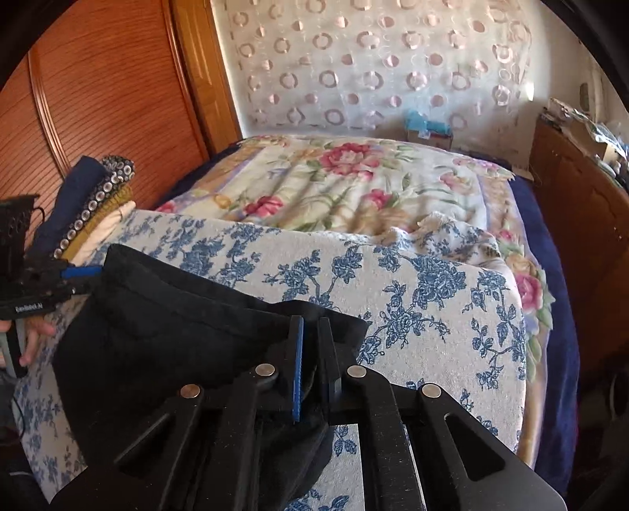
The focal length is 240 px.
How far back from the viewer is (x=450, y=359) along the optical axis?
0.129 m

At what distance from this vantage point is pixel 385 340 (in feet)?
0.486

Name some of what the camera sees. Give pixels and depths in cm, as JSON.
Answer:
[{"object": "blue-flowered bedspread", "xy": [433, 299], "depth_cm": 16.2}]

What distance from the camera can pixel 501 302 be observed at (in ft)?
0.476

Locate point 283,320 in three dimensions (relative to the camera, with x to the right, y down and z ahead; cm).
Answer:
(-1.5, 3.7, 14.4)

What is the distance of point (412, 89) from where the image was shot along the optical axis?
1.258 metres

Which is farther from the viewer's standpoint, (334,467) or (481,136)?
(481,136)

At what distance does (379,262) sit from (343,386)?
13.6 centimetres

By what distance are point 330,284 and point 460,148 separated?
1787 mm

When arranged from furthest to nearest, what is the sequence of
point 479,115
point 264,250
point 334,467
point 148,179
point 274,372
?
point 479,115 > point 148,179 > point 264,250 > point 334,467 > point 274,372

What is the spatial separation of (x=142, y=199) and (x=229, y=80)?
1.545 metres

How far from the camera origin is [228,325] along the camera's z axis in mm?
146

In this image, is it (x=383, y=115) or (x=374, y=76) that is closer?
(x=374, y=76)

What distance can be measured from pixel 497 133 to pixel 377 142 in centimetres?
109.5

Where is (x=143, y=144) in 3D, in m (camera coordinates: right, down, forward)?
(-0.720, -0.510, 0.788)

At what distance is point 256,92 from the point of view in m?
1.683

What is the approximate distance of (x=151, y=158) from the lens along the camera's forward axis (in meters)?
0.854

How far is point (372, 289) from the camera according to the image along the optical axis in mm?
177
